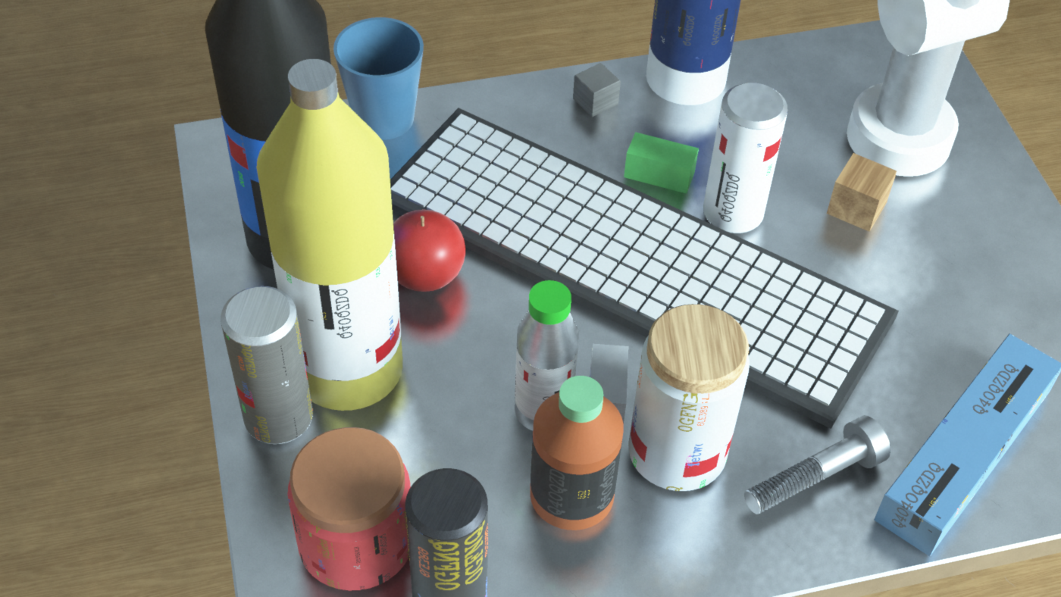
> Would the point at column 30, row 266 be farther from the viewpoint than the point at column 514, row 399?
Yes.
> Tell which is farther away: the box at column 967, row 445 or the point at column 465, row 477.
The box at column 967, row 445.
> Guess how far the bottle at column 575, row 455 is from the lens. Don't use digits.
Ninety-nine centimetres.
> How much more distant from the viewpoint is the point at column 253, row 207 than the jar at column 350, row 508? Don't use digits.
Nineteen centimetres.
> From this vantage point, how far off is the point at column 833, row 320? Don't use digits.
One hundred seventeen centimetres.
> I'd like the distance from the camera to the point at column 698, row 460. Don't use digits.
One hundred five centimetres.
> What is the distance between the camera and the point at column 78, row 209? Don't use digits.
Two hundred seven centimetres.
